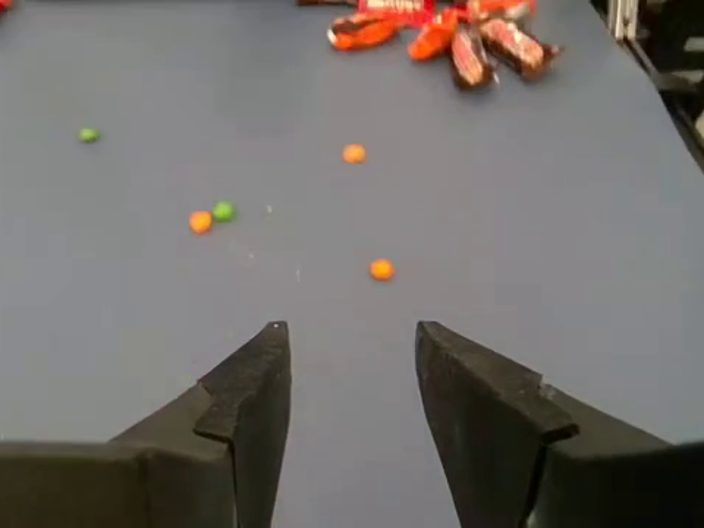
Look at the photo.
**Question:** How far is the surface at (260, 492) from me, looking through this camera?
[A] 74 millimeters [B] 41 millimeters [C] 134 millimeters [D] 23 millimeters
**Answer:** A

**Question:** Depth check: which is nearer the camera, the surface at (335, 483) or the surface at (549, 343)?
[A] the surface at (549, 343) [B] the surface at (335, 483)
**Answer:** B

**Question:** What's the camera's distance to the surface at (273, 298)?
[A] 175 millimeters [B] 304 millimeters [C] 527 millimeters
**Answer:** B

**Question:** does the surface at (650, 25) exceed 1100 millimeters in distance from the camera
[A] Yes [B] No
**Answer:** B

